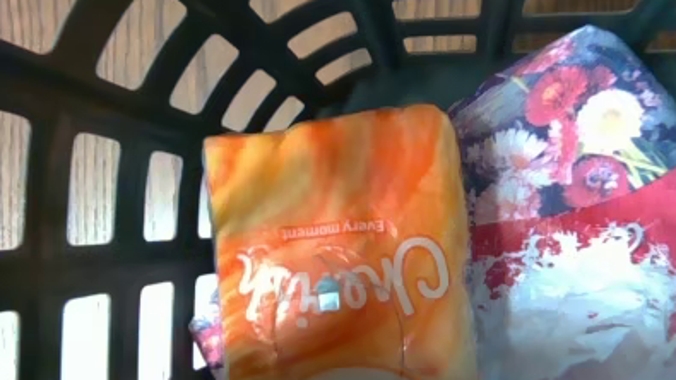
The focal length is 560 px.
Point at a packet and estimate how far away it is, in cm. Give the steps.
Location: (336, 192)
Edge pixels: (221, 312), (465, 290)
Size in the image = sqrt((465 - 221)**2 + (312 - 290)**2) = 245 px
Actual size ~ 5.0 cm
Depth = focal length * actual size / size in the image = 560 * 5.0 / 245 = 11.4 cm
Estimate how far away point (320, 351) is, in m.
0.113
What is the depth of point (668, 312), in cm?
11.8
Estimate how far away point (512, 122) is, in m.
0.131
